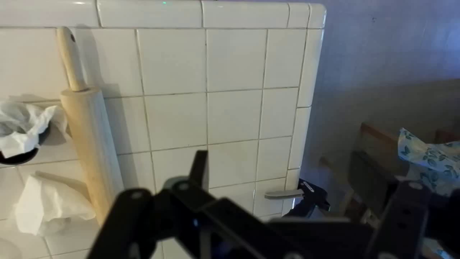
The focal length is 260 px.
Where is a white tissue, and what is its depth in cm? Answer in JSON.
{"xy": [51, 202], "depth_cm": 45.7}
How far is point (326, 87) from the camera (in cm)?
168.0
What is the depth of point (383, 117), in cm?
191.3
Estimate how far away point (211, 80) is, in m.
0.482
